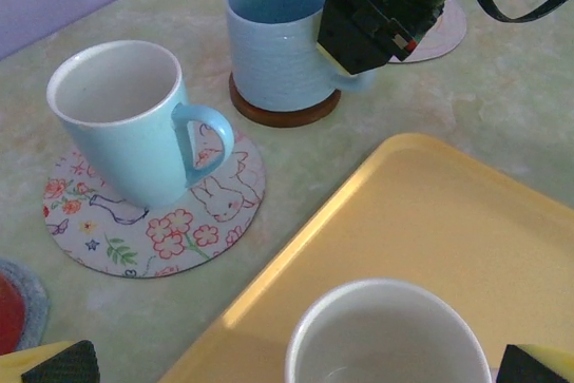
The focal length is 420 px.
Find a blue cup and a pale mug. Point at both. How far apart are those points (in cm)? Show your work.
Blue cup: pixel (270, 40), depth: about 31.9 cm
Pale mug: pixel (128, 125), depth: about 24.1 cm
Gap across the image: about 11.3 cm
Depth gap = 31.9 - 24.1 = 7.8 cm
Straight-line distance = sqrt(gap across the image^2 + depth gap^2) = sqrt(11.3^2 + 7.8^2) = 13.7 cm
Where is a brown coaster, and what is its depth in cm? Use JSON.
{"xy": [281, 114], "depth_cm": 37.6}
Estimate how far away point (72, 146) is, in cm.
37.0
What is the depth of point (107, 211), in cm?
32.9
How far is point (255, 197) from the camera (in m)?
0.334
